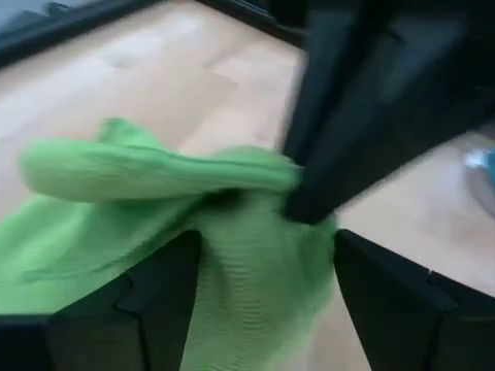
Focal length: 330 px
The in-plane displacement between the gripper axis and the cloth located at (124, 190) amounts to 0.041 m left and 0.024 m up.
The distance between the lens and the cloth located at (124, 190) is 0.091 m.
